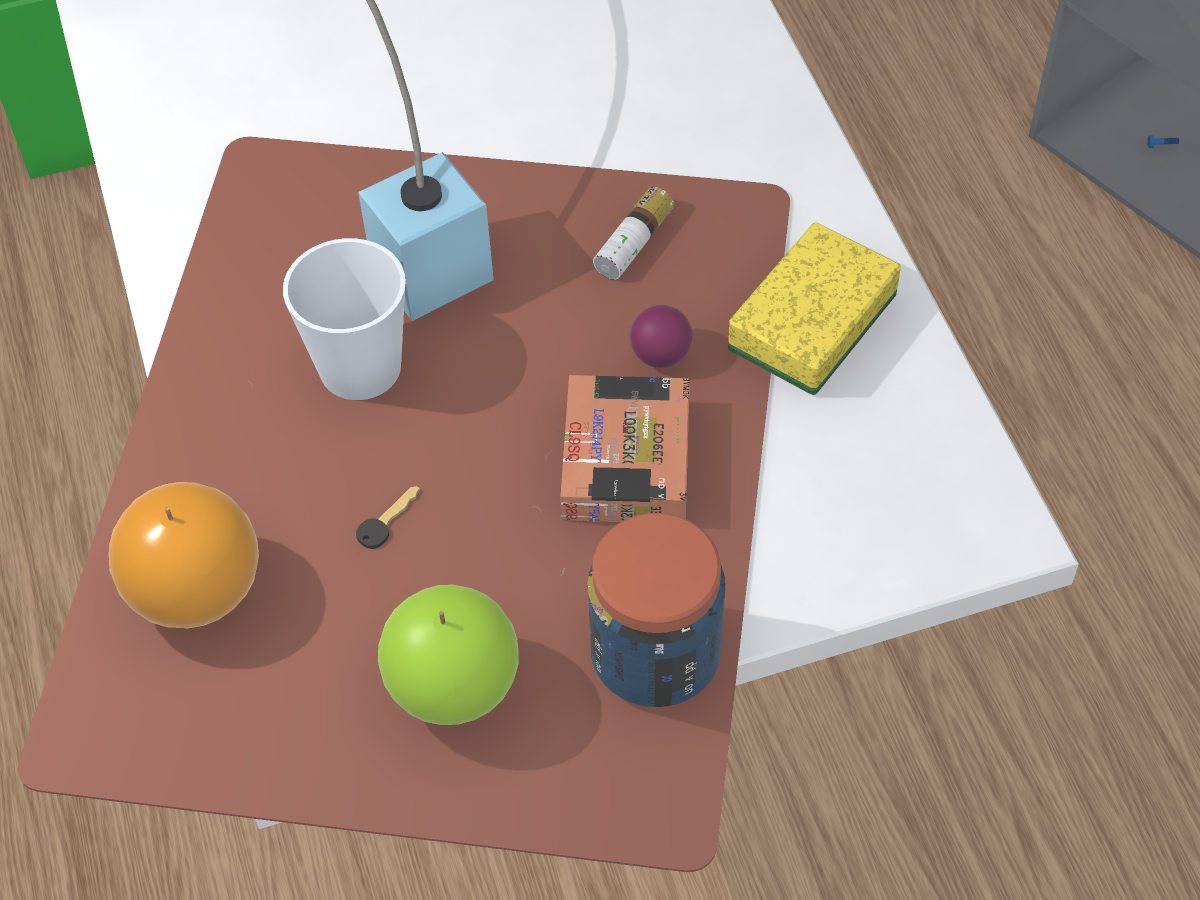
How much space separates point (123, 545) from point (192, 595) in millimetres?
49

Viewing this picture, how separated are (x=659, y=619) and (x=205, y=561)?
0.259m

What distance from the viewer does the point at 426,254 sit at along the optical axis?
1237 mm

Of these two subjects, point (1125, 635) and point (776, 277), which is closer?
point (776, 277)

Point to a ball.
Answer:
[661, 336]

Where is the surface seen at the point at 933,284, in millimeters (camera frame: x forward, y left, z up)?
(2351, -397, 197)

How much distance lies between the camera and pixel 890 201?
2427mm

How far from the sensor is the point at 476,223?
1.243 meters

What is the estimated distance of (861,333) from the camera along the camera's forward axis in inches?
49.60

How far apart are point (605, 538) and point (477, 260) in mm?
278

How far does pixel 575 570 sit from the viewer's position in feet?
3.838

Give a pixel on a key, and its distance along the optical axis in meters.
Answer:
[380, 525], 1.186 meters

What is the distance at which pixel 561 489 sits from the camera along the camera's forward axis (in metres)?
1.171

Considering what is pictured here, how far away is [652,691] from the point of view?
3.594 feet

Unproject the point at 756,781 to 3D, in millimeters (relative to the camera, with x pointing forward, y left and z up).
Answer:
(1988, -158, -334)

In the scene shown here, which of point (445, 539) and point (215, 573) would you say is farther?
point (445, 539)

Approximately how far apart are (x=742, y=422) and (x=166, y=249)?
407 mm

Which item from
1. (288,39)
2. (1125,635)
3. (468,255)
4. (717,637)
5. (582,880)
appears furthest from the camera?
(1125,635)

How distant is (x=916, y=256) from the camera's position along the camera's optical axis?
93.55 inches
